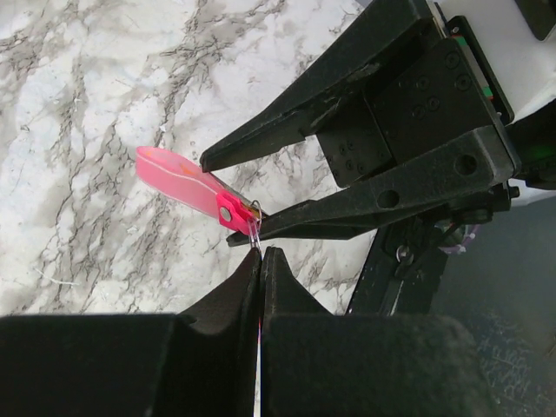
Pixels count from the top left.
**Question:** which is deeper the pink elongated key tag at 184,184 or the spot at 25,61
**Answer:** The spot at 25,61

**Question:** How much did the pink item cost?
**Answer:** Can't tell from the photo.

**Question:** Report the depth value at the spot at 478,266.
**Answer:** Roughly 54.3 centimetres

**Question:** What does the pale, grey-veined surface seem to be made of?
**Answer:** It looks like marble or a marble-patterned material.

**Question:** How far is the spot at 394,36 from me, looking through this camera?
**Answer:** Roughly 13.5 centimetres

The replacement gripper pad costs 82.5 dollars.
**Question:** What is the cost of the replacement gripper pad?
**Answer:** The replacement gripper pad costs 82.5 dollars.

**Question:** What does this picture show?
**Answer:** Black robot grippers are around a flat pink object with a small metal loop, above a white marble-look surface.

